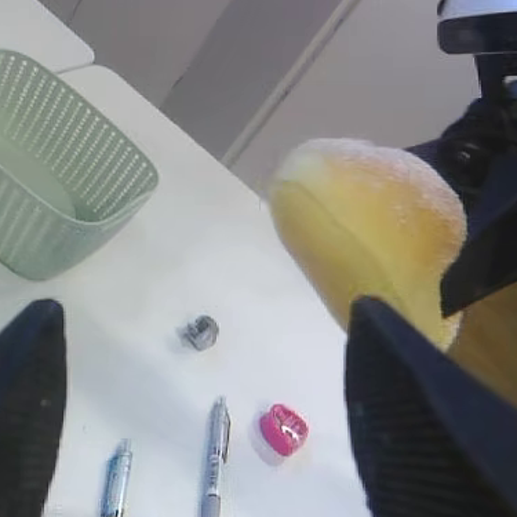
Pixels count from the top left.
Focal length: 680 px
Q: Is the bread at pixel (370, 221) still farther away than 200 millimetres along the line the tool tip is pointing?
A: No
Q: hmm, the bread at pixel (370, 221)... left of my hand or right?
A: Right
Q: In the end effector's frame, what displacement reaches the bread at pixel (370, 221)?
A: Right: 54 millimetres; down: 23 millimetres; forward: 100 millimetres
